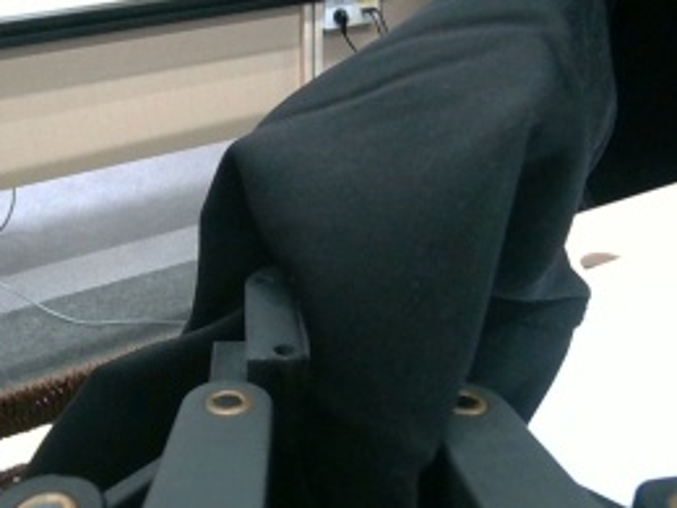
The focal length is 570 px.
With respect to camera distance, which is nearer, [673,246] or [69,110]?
[673,246]

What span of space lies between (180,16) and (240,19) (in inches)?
24.17

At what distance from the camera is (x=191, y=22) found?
1.420 metres

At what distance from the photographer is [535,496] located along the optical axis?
6.3 cm

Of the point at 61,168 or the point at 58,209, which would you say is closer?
the point at 61,168

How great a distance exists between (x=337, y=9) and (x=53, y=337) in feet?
3.842

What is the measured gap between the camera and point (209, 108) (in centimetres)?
156.0

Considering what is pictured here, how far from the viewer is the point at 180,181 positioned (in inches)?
84.86

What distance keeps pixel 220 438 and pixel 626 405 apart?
400 millimetres

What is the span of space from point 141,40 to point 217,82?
23.3 centimetres

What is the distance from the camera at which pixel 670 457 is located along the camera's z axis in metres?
0.365

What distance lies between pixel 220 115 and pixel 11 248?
2.738 feet

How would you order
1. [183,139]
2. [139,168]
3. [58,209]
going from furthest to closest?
1. [139,168]
2. [58,209]
3. [183,139]

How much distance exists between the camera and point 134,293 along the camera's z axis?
1.550 meters

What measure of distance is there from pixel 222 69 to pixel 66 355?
86.4 cm

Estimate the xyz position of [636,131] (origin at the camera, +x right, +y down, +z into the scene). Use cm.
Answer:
(67.3, -27.8, 140.0)

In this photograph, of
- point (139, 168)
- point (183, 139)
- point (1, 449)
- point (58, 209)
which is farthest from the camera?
point (139, 168)

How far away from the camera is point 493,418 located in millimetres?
77

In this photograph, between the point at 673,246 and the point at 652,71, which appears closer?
the point at 673,246

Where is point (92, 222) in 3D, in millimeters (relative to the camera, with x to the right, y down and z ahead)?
(-857, -111, 1879)

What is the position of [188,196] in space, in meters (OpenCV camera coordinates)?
(-0.556, -0.212, 2.047)

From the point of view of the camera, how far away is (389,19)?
1673 millimetres

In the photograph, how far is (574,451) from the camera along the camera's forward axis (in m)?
0.365
